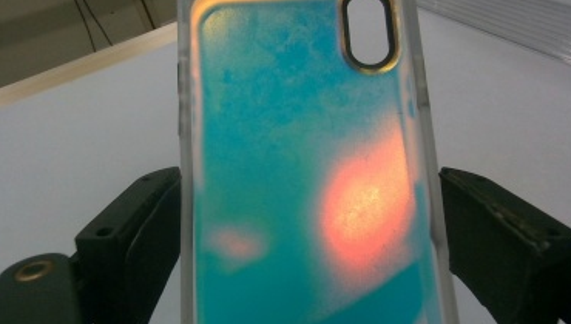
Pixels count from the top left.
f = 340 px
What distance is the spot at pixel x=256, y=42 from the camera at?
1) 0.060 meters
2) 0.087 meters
2) 0.087 meters

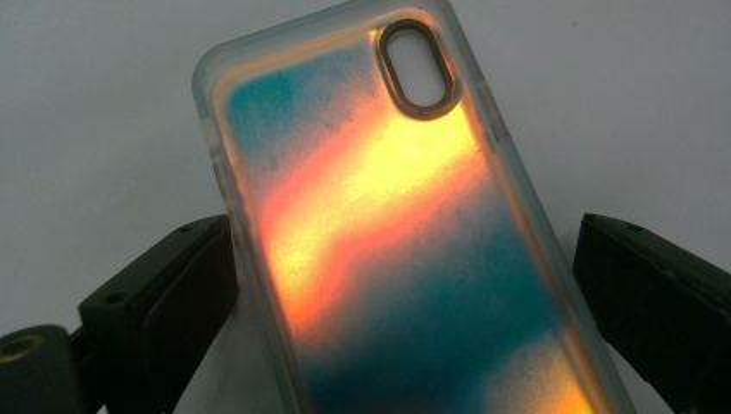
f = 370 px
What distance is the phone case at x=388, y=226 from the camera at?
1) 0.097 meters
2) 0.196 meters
1) 0.097 meters

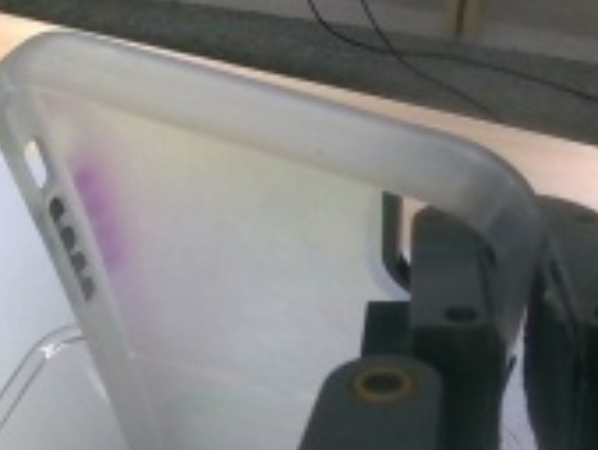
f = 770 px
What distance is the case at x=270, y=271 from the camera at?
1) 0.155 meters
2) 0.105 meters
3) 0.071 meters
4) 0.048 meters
2) 0.105 meters

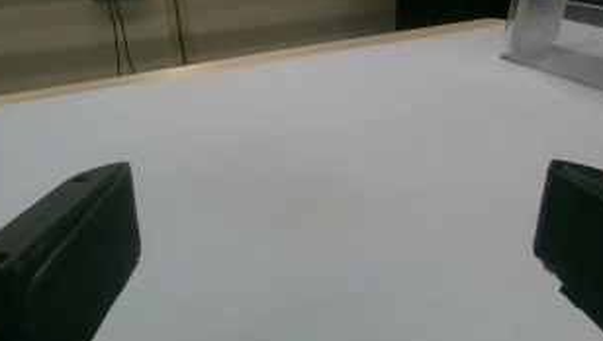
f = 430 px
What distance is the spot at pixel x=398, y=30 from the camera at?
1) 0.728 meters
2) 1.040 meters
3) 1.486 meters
3) 1.486 meters

